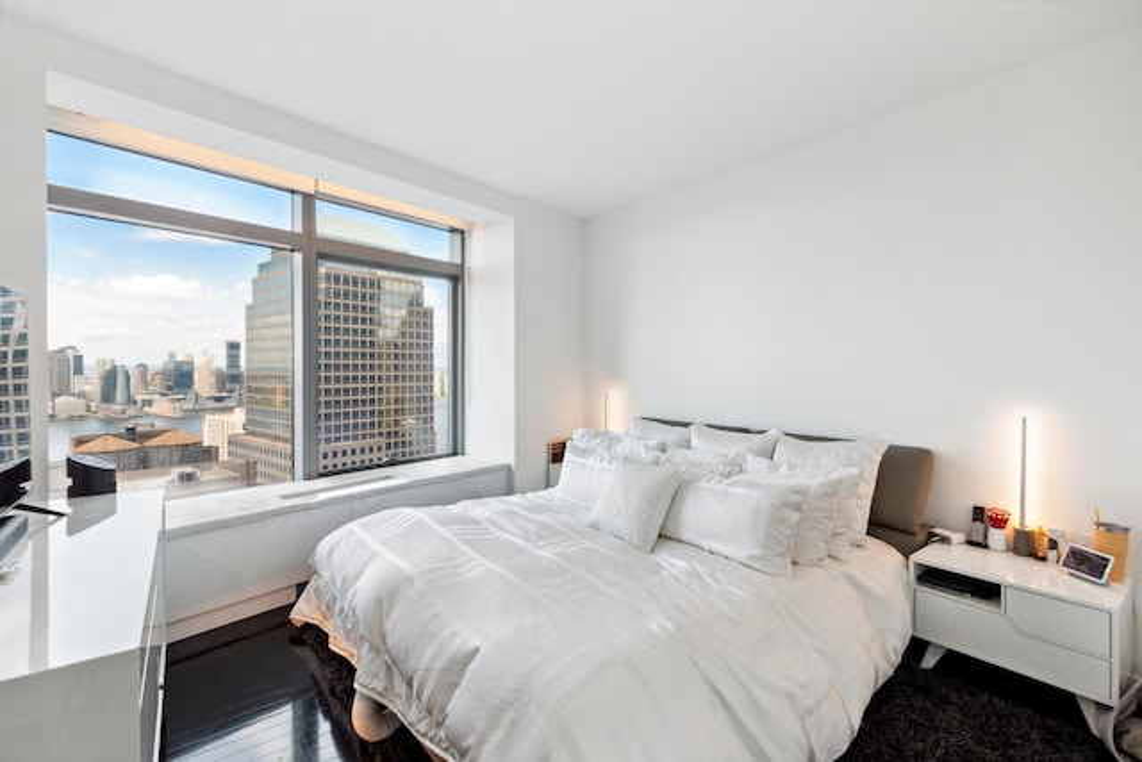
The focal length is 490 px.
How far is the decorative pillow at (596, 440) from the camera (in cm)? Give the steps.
Opposite edges: (571, 436), (619, 443)
Physical size ≈ 33.0 cm
Apparent size = √((619 − 571)² + (443 − 436)²) = 49 px
Depth = focal length × physical size / apparent size = 490 × 33.0 / 49 = 330.0 cm
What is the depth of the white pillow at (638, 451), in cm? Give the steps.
Opposite edges: (613, 447), (663, 454)
Physical size ≈ 32.1 cm
Apparent size = √((663 − 613)² + (454 − 447)²) = 50 px
Depth = focal length × physical size / apparent size = 490 × 32.1 / 50 = 314.6 cm
